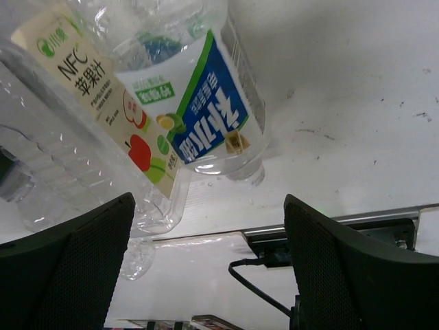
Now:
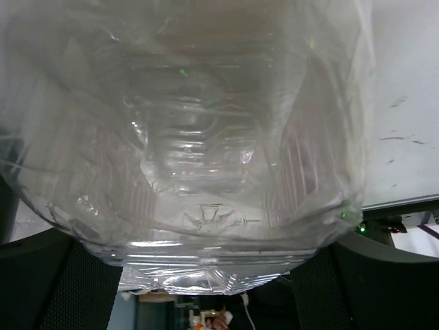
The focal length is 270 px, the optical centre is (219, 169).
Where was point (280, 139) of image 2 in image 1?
hidden
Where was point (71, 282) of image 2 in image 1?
on the gripper
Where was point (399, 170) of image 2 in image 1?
[331, 172]
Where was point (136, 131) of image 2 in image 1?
hidden
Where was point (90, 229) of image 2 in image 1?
on the gripper
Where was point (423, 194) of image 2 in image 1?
[374, 210]
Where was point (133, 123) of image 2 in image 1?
hidden
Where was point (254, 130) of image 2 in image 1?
hidden
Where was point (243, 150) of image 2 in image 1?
hidden
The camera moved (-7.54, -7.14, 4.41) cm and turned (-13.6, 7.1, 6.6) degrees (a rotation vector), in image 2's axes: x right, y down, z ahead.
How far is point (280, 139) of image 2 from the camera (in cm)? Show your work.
Match in image 1: hidden, so can't triangulate
Depth ~ 14.1 cm
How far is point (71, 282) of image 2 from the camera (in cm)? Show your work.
Match in image 1: it moves with the camera, so can't triangulate
Depth ~ 8.6 cm
